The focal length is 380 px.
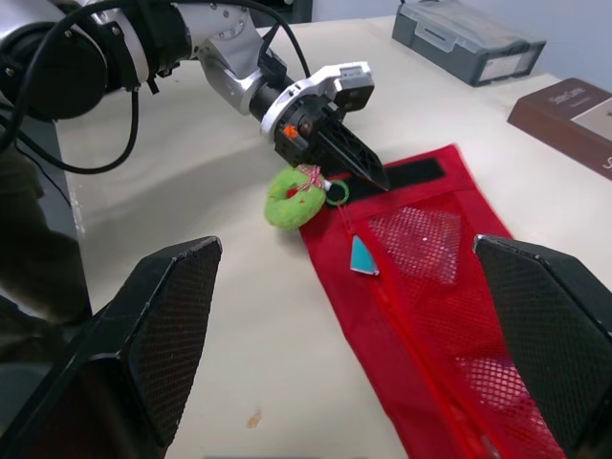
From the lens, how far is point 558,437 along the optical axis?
68 millimetres

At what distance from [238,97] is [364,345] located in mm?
249

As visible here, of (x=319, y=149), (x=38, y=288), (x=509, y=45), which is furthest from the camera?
(x=38, y=288)

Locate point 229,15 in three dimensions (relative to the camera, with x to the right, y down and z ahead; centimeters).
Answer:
(-7.0, -18.1, 31.9)

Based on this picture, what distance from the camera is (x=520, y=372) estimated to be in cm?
8.1

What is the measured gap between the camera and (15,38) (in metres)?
0.23

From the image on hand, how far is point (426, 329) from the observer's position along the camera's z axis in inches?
11.20

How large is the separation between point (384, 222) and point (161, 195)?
0.22 metres

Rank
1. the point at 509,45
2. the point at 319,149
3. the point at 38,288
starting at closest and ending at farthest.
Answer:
1. the point at 319,149
2. the point at 509,45
3. the point at 38,288

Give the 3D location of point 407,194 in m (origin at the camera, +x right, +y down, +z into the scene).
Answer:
(0.096, -0.031, 0.366)

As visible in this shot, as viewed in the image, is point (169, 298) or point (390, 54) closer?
point (169, 298)

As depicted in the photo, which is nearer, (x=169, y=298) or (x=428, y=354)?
(x=169, y=298)

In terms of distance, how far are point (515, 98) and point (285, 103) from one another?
440mm

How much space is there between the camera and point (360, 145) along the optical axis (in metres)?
0.33

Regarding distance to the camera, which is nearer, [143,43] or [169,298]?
[169,298]

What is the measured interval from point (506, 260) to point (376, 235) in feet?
0.82

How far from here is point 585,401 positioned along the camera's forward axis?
6.1 cm

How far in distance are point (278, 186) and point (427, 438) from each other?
0.743ft

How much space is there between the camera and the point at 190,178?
394mm

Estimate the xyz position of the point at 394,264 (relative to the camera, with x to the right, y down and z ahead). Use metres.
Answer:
(0.073, 0.033, 0.322)

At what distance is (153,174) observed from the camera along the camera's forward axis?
1.296ft

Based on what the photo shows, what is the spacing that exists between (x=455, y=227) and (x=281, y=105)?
195mm

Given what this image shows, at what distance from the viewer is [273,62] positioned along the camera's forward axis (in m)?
0.35
